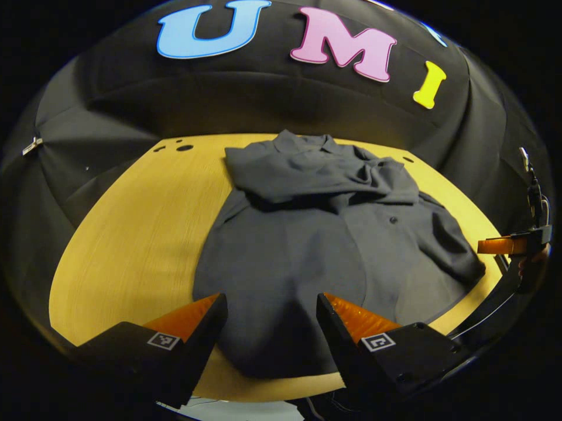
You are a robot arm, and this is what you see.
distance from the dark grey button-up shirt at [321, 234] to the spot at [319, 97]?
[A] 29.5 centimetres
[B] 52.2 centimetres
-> B
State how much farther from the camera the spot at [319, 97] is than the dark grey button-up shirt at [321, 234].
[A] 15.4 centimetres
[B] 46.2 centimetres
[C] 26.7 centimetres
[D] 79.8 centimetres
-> C
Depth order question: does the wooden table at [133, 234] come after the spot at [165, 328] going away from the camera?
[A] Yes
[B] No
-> A
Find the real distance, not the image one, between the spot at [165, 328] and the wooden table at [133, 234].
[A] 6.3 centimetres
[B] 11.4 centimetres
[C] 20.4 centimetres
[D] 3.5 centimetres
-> C
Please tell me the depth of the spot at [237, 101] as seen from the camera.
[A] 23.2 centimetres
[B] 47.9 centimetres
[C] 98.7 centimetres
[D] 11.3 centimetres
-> B
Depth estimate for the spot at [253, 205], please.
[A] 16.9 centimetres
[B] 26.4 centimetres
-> B
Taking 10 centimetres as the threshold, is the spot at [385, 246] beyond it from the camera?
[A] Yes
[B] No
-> A
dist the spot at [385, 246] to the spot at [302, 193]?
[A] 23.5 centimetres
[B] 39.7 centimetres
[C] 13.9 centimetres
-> C
